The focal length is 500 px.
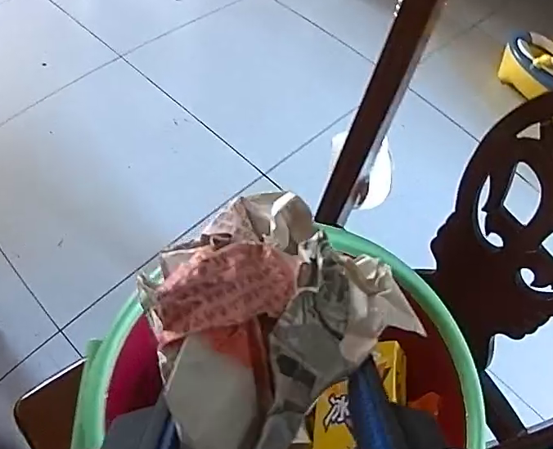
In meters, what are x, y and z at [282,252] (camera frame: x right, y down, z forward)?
(0.001, 0.006, 0.119)

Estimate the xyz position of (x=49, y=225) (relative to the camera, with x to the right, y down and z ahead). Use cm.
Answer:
(-51.4, -0.1, 106.2)

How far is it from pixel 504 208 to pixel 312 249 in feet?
1.085

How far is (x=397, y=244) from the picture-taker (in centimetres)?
118.6

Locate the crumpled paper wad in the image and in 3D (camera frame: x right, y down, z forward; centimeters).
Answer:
(272,334), at (-0.1, 2.3, 10.3)

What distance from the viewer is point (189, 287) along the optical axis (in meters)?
0.110

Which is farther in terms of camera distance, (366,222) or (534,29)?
(534,29)

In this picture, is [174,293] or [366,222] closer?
[174,293]

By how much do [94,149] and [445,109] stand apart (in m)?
1.031

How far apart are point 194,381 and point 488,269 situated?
1.263 ft

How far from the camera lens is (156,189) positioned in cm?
116.0

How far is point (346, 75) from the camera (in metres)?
1.479

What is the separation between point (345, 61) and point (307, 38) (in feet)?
0.502

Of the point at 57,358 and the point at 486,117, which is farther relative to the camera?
the point at 486,117

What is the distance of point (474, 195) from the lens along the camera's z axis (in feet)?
1.339

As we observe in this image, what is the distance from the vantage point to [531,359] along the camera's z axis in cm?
106.1

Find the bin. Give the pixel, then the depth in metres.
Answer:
[101, 383], 0.270 metres

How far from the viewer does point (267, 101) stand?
4.484ft

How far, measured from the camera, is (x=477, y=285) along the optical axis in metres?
0.443
